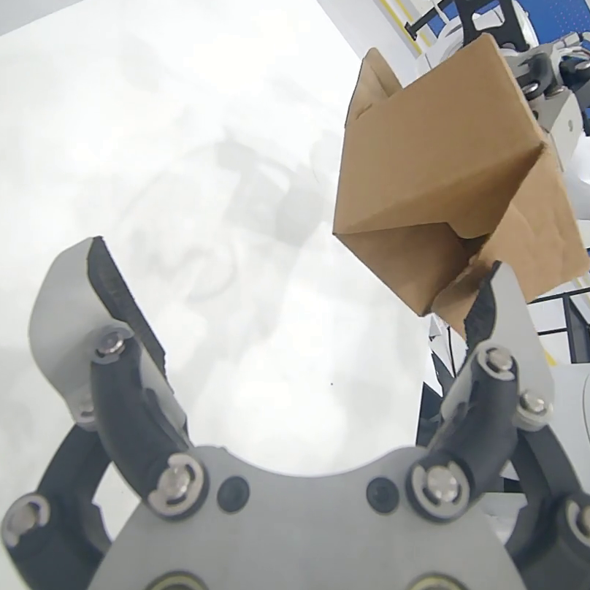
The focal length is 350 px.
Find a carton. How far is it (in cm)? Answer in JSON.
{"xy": [452, 182], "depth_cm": 12.1}
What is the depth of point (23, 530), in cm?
5.5
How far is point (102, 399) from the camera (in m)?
0.07
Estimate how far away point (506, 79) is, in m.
0.12
